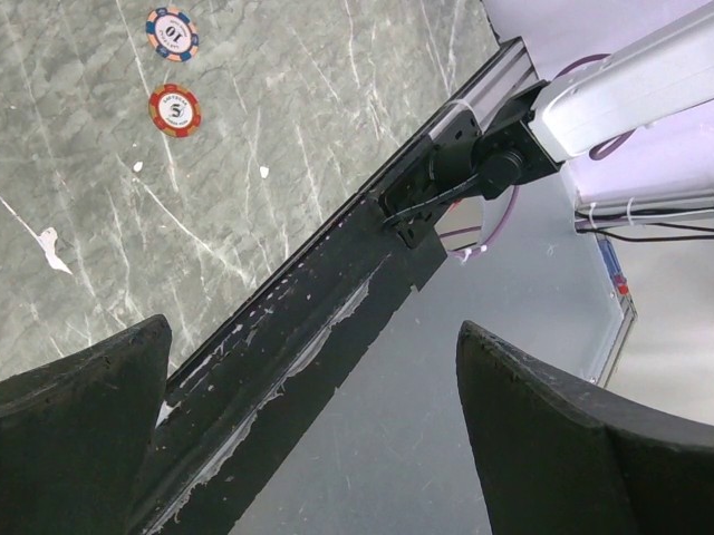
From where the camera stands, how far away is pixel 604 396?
9.1 cm

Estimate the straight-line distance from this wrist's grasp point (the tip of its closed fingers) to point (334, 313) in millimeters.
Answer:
308

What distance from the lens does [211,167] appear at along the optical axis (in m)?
0.38

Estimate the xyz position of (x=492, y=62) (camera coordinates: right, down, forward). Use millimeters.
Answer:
(183, -278, 663)

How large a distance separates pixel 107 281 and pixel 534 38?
656 mm

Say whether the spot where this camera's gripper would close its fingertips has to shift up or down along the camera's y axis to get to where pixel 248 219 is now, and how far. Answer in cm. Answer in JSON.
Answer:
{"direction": "up", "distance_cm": 5.9}

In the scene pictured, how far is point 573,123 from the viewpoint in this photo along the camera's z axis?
40.2cm

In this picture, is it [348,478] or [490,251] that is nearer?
[348,478]

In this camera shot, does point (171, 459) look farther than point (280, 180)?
No

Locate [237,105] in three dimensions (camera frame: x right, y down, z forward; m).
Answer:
(-0.101, -0.136, 0.399)

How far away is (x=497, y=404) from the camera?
0.369 ft

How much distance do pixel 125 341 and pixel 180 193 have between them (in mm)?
271

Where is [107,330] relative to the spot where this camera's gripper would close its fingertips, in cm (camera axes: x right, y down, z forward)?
(-16.0, 2.6, 17.7)

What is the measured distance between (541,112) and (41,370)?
41.5 cm

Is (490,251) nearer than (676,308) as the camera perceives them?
Yes

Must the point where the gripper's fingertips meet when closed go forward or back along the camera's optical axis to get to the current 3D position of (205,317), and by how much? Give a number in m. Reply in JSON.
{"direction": "forward", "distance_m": 0.226}

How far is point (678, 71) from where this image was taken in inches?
13.40

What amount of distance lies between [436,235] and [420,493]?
286 mm

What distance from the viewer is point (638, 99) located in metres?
0.37

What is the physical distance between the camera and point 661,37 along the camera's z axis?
345mm

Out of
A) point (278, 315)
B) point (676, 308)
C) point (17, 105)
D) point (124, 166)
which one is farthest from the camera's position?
point (676, 308)

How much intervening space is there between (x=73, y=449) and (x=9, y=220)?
266 mm

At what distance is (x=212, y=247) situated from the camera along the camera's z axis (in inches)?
14.97

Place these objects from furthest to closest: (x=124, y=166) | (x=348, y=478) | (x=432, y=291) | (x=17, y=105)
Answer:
(x=432, y=291) → (x=348, y=478) → (x=124, y=166) → (x=17, y=105)

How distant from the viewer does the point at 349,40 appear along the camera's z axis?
1.591 feet

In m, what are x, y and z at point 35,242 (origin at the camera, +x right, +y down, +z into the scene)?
(-0.208, -0.016, 0.298)

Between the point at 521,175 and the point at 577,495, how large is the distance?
0.41 meters
